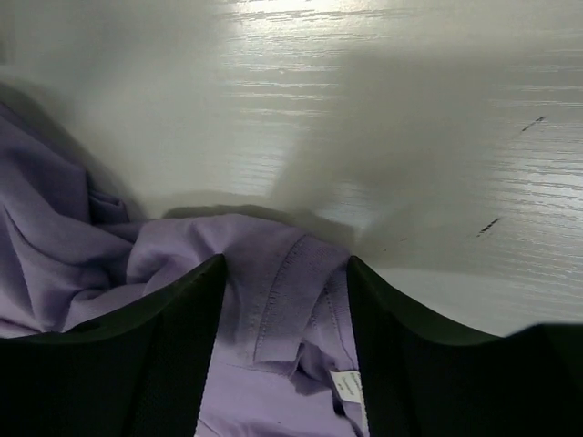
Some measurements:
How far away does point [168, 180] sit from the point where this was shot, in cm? 16.2 cm
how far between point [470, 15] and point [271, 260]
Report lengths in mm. 100 mm
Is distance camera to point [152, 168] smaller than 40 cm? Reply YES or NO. YES
